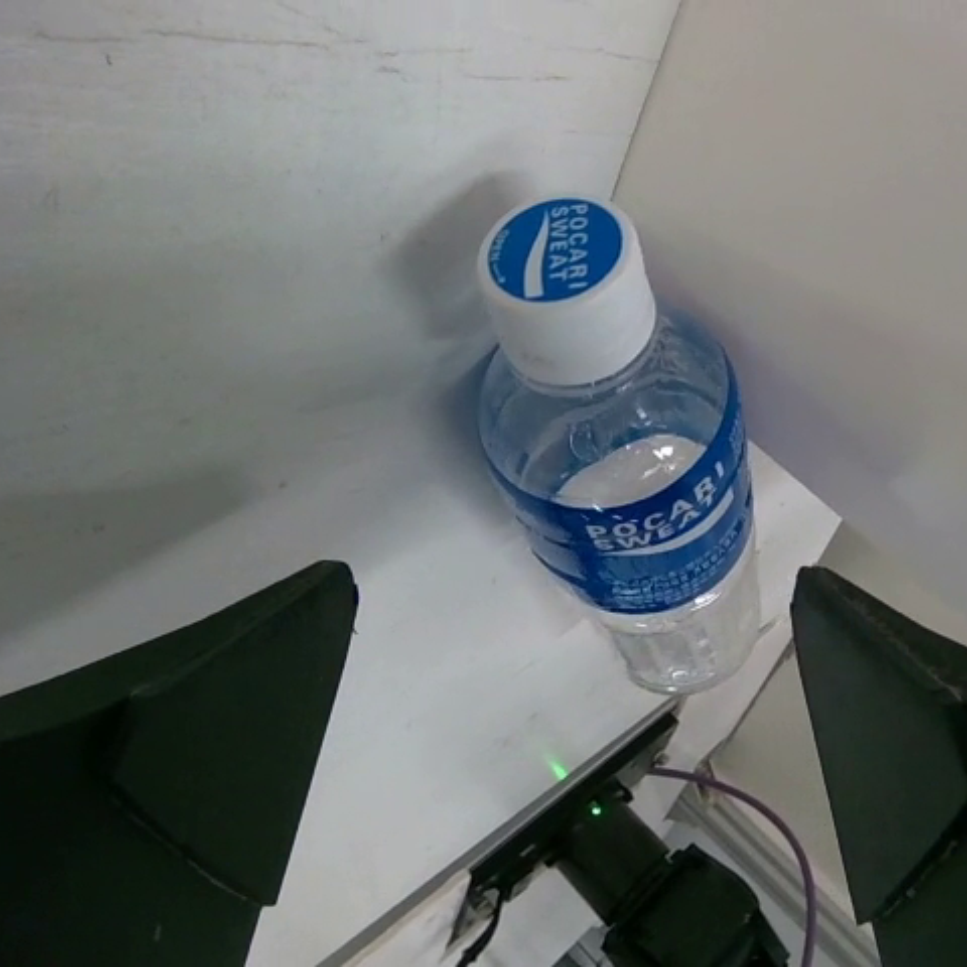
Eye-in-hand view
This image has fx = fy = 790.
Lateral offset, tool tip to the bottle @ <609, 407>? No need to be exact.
8 mm to the right.

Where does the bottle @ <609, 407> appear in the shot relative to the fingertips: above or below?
Above.

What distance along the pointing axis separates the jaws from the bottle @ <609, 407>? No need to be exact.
35 mm.

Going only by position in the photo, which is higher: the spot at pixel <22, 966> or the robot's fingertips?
The robot's fingertips.

